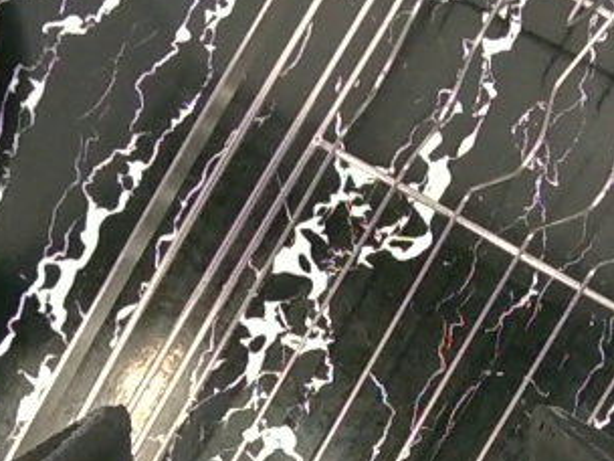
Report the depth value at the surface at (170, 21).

39.7 centimetres

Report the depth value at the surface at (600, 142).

35.9 centimetres

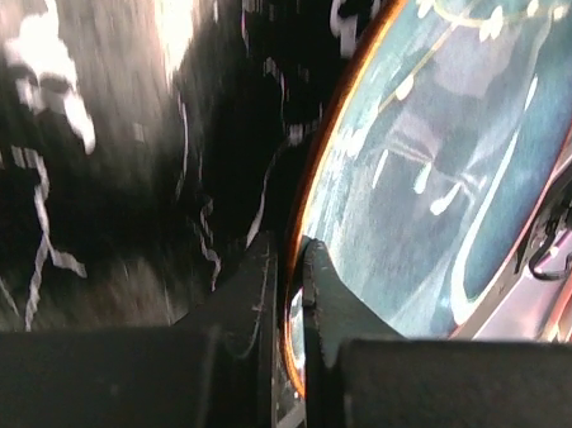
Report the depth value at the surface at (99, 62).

9.7 centimetres

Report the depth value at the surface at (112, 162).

11.0 centimetres

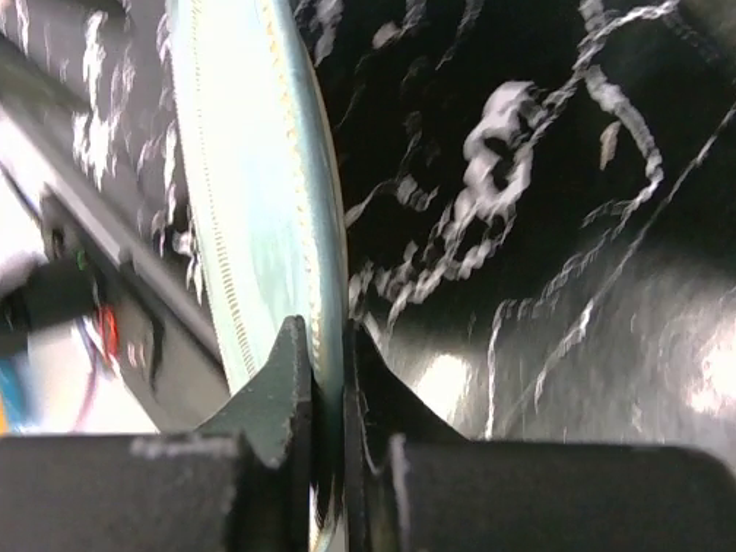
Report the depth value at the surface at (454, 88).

19.8 centimetres

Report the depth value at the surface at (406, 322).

24.4 centimetres

